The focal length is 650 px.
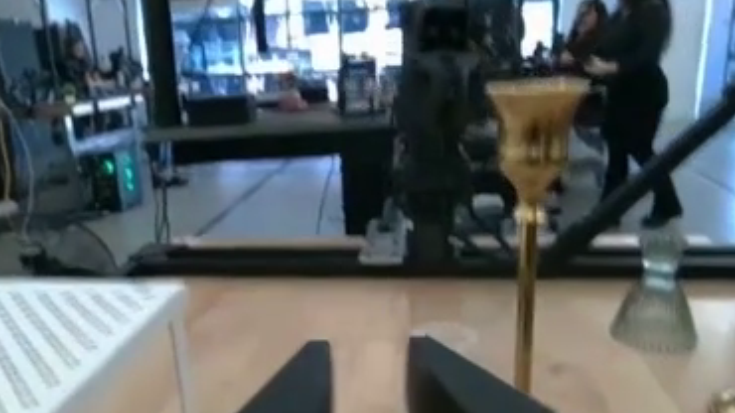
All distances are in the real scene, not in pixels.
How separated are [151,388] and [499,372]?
287mm

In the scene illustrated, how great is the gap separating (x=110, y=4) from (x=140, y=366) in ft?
17.21

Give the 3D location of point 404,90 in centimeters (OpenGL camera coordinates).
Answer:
(2.9, 9.8, -56.3)

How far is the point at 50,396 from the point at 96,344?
0.151 ft

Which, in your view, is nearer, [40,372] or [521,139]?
[521,139]

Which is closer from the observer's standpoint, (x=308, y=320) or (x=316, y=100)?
(x=308, y=320)

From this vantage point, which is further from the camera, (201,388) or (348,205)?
(348,205)

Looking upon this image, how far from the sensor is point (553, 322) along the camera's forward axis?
625mm

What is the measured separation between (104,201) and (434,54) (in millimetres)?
4637

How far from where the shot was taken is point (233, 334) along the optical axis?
609mm

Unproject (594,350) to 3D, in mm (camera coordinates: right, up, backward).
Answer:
(194, -125, -567)

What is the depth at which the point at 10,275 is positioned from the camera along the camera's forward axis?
2.37 m

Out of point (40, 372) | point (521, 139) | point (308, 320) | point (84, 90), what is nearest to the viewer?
point (521, 139)

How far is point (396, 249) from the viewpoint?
79.1 cm

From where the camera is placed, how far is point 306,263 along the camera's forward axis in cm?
77.1

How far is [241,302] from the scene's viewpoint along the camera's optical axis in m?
0.69

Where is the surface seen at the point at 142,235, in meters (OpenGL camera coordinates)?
(-1.455, -0.184, -4.011)

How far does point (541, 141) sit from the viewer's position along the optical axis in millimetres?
218

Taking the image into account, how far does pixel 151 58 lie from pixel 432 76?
75.5cm

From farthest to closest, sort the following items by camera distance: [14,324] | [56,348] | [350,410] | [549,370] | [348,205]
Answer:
[348,205], [549,370], [350,410], [14,324], [56,348]

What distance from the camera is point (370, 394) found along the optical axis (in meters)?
0.50

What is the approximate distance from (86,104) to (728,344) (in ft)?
16.61

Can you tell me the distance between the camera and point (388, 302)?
68.3 centimetres
